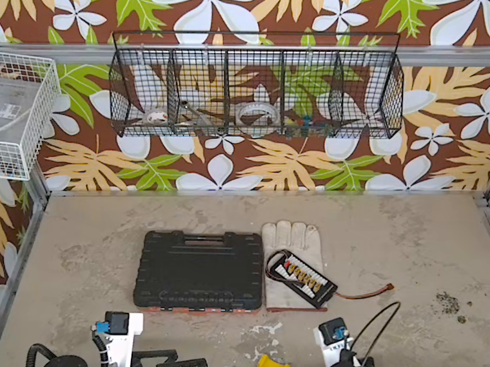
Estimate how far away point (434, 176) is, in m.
1.233
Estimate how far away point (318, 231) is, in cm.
113.0
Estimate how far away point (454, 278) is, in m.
1.073
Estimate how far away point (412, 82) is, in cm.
102.1
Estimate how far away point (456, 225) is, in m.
1.172
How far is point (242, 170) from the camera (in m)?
1.217
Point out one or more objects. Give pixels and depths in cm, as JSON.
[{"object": "red black power cable", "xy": [387, 287], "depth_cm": 104.6}, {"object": "black red tool case", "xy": [177, 272], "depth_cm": 101.5}, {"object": "black wire basket", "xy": [231, 83], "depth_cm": 98.1}, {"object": "beige work glove", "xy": [303, 241], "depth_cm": 111.2}, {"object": "black charging board", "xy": [310, 285], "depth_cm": 102.0}]
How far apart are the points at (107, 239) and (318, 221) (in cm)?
51.4
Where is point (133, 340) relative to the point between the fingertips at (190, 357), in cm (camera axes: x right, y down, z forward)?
-7.1, -4.0, -6.5
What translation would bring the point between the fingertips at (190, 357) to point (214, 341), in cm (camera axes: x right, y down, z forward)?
2.0, 2.9, 25.2
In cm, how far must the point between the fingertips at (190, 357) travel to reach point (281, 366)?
26.2
